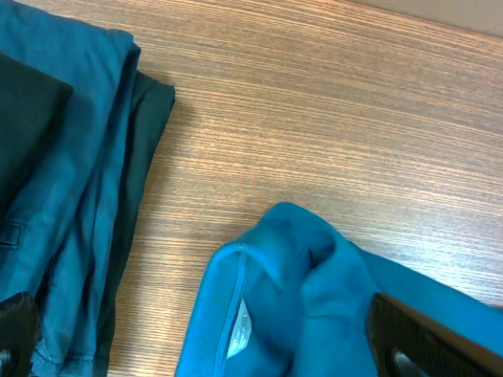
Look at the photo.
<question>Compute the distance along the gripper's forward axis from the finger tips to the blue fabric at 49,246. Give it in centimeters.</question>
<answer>8.5 cm</answer>
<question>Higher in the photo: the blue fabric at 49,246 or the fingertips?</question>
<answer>The blue fabric at 49,246</answer>
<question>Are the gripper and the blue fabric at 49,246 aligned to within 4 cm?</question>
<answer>No</answer>
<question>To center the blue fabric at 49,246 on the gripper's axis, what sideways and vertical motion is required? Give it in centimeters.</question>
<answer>Left by 8.6 cm, down by 4.0 cm</answer>
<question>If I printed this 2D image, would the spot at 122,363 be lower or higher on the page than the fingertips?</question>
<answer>Lower</answer>
